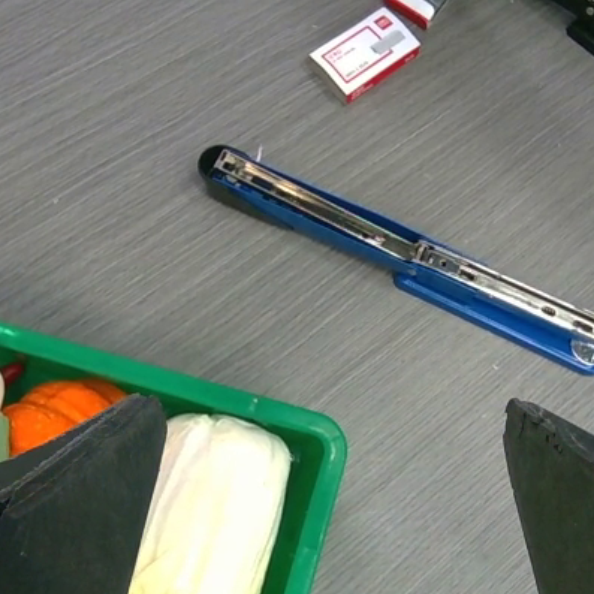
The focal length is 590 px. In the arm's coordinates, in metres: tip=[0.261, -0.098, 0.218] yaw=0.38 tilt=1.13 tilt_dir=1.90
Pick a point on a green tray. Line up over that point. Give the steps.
Green tray: at (316, 440)
Going straight down, the gripper lands at: (300, 448)
Offset right in the image ≈ 0.008 m
Offset up in the image ≈ 0.003 m
Image right, in the arm's axes = (cos(yaw), sin(yaw)) = (cos(0.38), sin(0.38)) = (0.929, 0.371)
Image up, in the arm's axes = (-sin(yaw), cos(yaw)) = (-0.371, 0.929)
Move = offset right · image right + offset up · image up = 0.008 · (0.929, 0.371) + 0.003 · (-0.371, 0.929) = (0.006, 0.006) m
Target = tip + move = (0.261, -0.098) + (0.006, 0.006) = (0.267, -0.092) m
Distance to move = √(0.006² + 0.006²) = 0.008 m
Lined up to begin with (within 0.02 m)? 0.008 < 0.02, so yes
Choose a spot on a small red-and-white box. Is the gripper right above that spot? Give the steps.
Small red-and-white box: at (379, 44)
Going straight down, the gripper lands at: (300, 448)
Offset right in the image ≈ 0.050 m
Offset up in the image ≈ 0.273 m
Image right, in the arm's axes = (cos(yaw), sin(yaw)) = (cos(0.38), sin(0.38)) = (0.929, 0.371)
Image up, in the arm's axes = (-sin(yaw), cos(yaw)) = (-0.371, 0.929)
Move = offset right · image right + offset up · image up = 0.050 · (0.929, 0.371) + 0.273 · (-0.371, 0.929) = (-0.055, 0.272) m
Target = tip + move = (0.261, -0.098) + (-0.055, 0.272) = (0.206, 0.174) m
Distance to move = √((-0.055)² + 0.272²) = 0.278 m
Lined up (within 0.02 m)? 0.278 ≥ 0.02, so no
